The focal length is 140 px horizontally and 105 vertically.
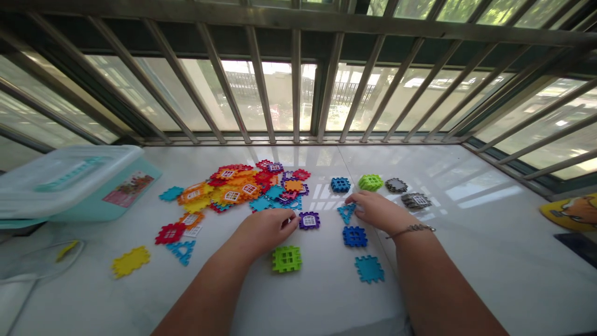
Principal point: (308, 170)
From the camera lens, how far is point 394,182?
0.463 m

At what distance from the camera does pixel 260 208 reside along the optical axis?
0.386 metres

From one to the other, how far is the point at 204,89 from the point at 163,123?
1.296 meters

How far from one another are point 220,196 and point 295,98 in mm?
435

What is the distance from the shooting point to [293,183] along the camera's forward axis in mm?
438

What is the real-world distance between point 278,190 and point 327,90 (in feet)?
1.382

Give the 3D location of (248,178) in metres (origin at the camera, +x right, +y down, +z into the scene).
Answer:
(-0.180, 0.031, 0.437)

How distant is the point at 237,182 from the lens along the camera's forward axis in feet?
1.344

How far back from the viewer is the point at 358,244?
326 millimetres

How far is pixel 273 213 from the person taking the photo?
280 mm

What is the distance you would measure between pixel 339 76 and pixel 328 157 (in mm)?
6455

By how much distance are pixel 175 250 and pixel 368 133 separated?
2.445 ft

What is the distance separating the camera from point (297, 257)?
0.295 meters

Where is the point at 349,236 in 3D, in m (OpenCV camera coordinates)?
(0.098, 0.203, 0.338)

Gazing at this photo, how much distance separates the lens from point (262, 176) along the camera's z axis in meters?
0.464

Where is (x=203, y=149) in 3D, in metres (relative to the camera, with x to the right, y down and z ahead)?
(-0.432, -0.115, 0.597)

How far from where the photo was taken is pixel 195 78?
1.430 metres
